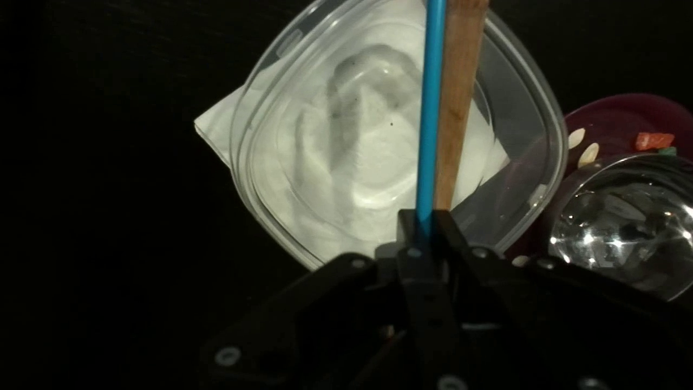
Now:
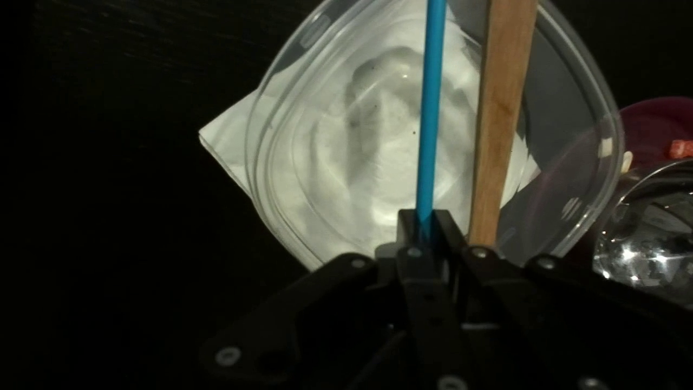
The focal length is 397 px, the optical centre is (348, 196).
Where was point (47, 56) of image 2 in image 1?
[55, 51]
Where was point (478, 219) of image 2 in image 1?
hidden
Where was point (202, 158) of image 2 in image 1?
[197, 146]
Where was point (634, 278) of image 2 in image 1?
[592, 260]
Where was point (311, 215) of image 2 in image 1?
[292, 198]
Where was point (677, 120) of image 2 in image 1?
[643, 114]
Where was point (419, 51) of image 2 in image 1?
[396, 48]
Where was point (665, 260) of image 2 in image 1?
[620, 245]
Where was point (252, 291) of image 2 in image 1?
[244, 264]
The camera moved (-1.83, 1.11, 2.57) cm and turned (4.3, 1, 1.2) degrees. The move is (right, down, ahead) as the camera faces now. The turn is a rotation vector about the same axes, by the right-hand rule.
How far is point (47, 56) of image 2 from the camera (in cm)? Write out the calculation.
In image 1: (55, 51)
Lens distortion: small
Without the rotation = (55, 51) rotated by (-4.3, -1, -1.2) degrees = (49, 88)
Parallax in y = 88 - 56 = 32 px
Pixels from centre = 88 - 196 = -108 px
Depth = (focal length * move down - pixels from centre * move ahead) / parallax = (397 * 1.11 - (-108) * 2.57) / 32 = (440.67 - (-277.56)) / 32 = 718.23 / 32 = 22.4 cm
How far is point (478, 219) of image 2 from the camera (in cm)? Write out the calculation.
In image 1: hidden, so can't triangulate
Depth ≈ 18.1 cm
